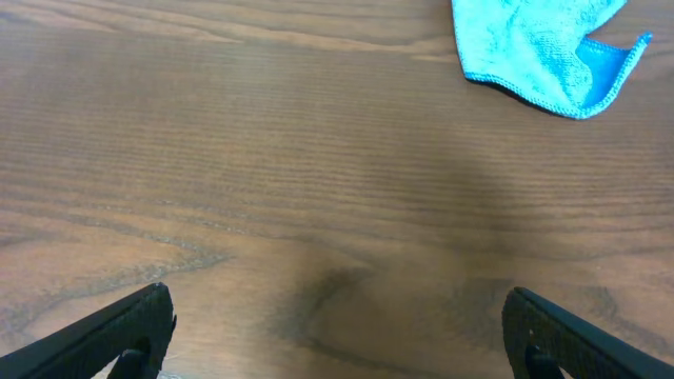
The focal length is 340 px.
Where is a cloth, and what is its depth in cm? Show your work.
Pixel: (528, 52)
Edge pixels: (460, 59), (638, 59)
Size in the image = 638 - 460 = 178 px
Actual size ≈ 13.1 cm
Distance from the camera = focal length · actual size / size in the image = 340 · 13.1 / 178 = 25.0 cm
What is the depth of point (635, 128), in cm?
25.2
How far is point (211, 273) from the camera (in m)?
0.19
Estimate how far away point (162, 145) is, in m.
0.23
